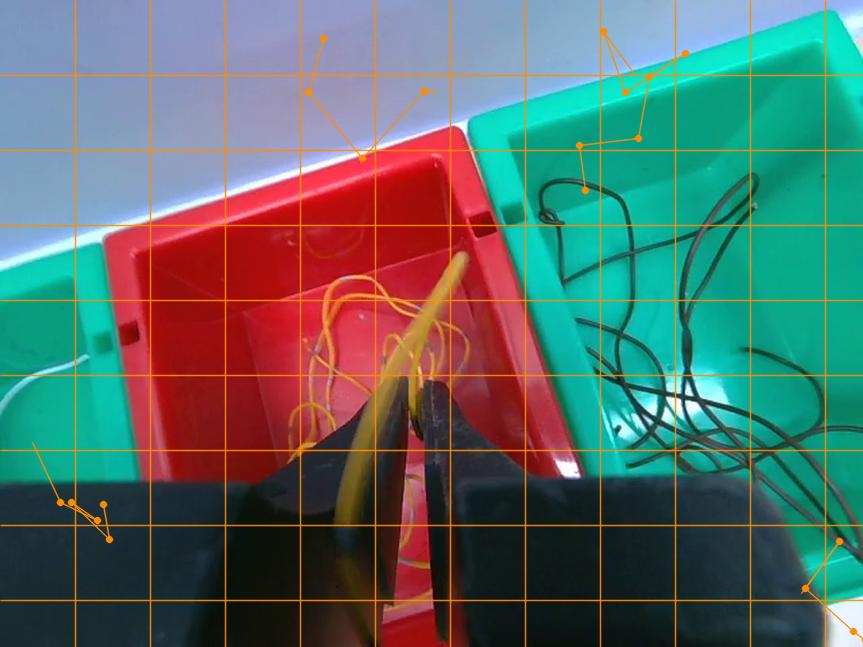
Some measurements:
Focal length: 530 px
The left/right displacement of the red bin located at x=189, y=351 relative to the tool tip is 77 millimeters to the left.
